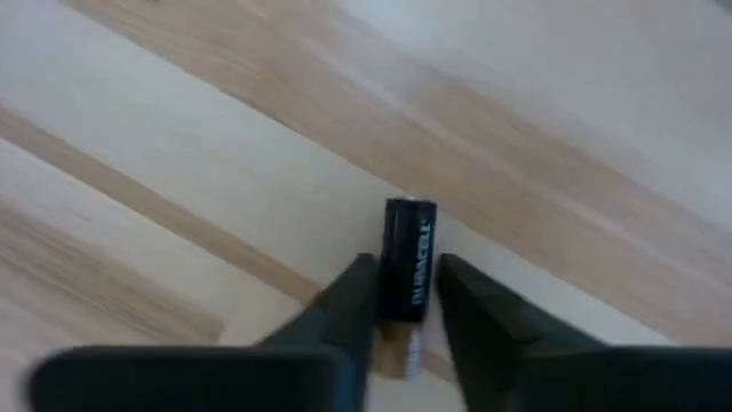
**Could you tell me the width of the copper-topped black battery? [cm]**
Probably around 1.1 cm.

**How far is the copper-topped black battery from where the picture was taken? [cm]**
Its depth is about 8.5 cm.

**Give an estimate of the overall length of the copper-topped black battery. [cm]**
Around 2.9 cm, longest side.

